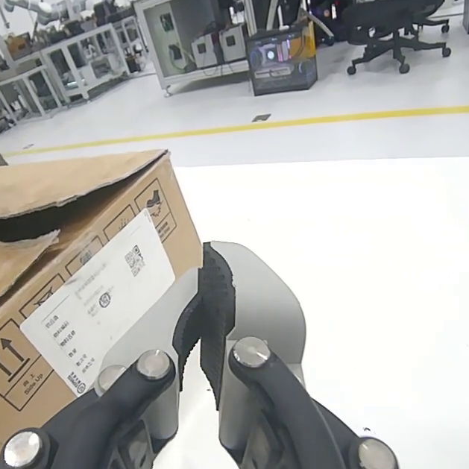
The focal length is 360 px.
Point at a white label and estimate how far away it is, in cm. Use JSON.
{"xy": [92, 309], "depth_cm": 26.1}
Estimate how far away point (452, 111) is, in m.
1.813
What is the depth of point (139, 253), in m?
0.293
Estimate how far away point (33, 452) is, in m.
0.070
